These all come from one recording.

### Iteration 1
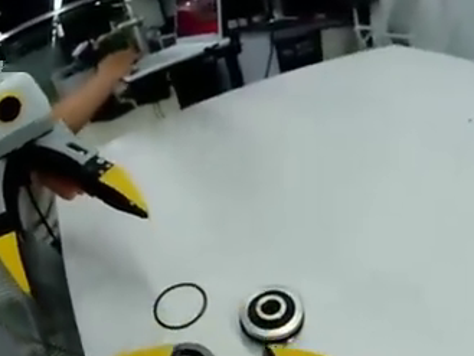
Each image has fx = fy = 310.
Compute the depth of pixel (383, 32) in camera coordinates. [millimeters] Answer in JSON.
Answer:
{"estimate_mm": 2021}
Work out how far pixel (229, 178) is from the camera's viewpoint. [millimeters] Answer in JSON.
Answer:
{"estimate_mm": 366}
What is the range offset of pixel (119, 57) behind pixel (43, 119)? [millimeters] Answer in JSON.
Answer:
{"estimate_mm": 417}

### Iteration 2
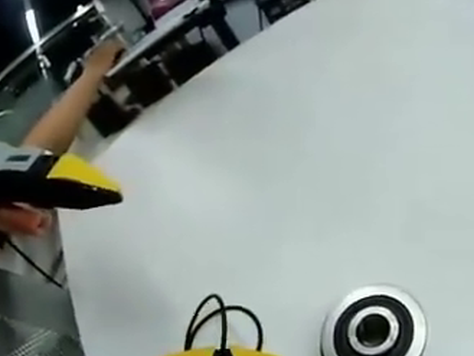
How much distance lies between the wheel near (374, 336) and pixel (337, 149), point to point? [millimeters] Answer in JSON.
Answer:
{"estimate_mm": 145}

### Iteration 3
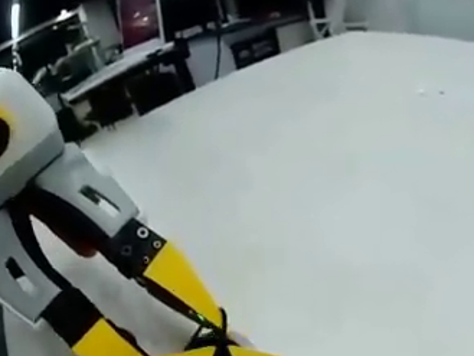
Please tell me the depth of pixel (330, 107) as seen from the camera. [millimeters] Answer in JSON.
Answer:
{"estimate_mm": 400}
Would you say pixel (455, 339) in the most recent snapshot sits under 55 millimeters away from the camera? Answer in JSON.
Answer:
{"estimate": false}
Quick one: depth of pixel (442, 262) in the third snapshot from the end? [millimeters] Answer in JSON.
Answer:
{"estimate_mm": 199}
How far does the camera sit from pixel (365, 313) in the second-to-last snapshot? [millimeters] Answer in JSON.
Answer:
{"estimate_mm": 100}
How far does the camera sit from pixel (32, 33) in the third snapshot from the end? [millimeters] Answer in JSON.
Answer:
{"estimate_mm": 3310}
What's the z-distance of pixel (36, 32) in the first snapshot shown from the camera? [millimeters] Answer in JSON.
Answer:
{"estimate_mm": 3325}
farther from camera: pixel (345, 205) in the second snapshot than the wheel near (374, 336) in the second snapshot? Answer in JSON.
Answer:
{"estimate": true}
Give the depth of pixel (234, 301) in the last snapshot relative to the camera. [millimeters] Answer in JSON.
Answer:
{"estimate_mm": 179}
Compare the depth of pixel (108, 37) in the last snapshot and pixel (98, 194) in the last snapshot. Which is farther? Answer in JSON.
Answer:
{"estimate": "pixel (108, 37) in the last snapshot"}
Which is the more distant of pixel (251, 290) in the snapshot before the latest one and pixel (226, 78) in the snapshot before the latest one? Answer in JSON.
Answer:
{"estimate": "pixel (226, 78) in the snapshot before the latest one"}
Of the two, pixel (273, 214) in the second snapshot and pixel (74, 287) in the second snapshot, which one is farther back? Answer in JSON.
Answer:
{"estimate": "pixel (74, 287) in the second snapshot"}
